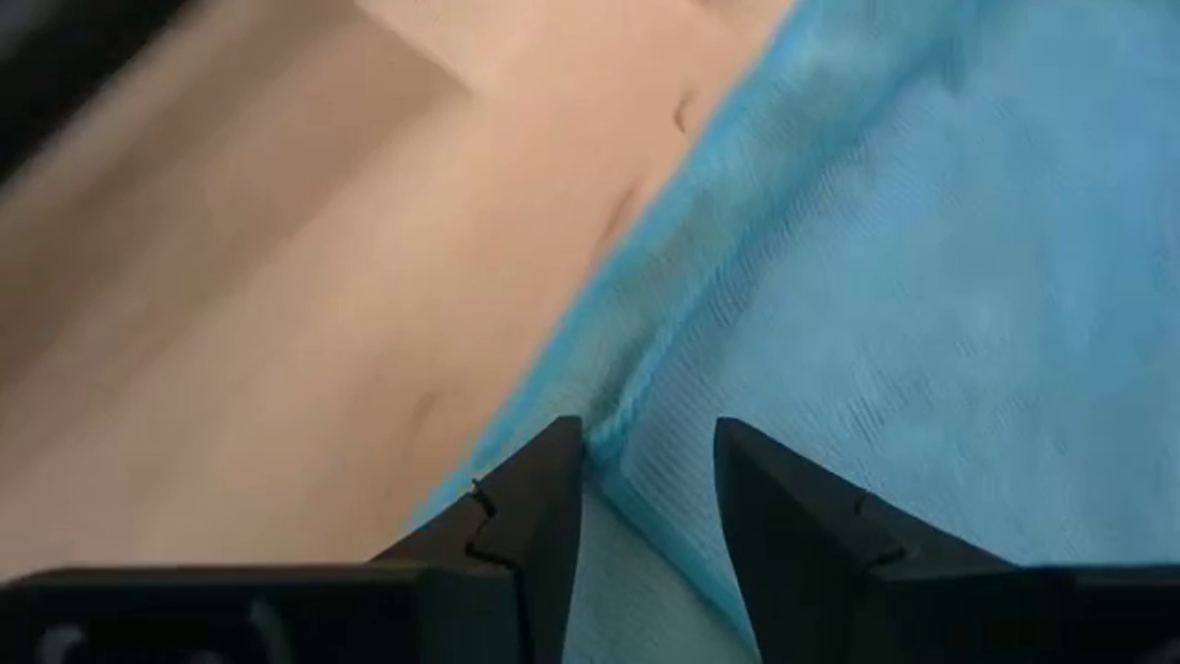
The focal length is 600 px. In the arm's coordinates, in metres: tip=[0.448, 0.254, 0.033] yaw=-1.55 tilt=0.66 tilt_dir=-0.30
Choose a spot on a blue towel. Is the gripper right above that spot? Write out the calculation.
Blue towel: at (887, 286)
Going straight down, the gripper lands at: (632, 447)
Gap right in the image ≈ 0.067 m
Gap up in the image ≈ 0.040 m
Image right, in the arm's axes = (cos(yaw), sin(yaw)) = (cos(-1.55), sin(-1.55)) = (0.021, -1.000)
Image up, in the arm's axes = (-sin(yaw), cos(yaw)) = (1.000, 0.021)
Move = gap right × image right + gap up × image up = 0.067 × (0.021, -1.000) + 0.040 × (1.000, 0.021) = (0.041, -0.066) m
Target = tip + move = (0.448, 0.254) + (0.041, -0.066) = (0.489, 0.188) m
Distance to move = √(0.041² + (-0.066)²) = 0.078 m
Lined up (within 0.02 m)? 0.078 ≥ 0.02, so no
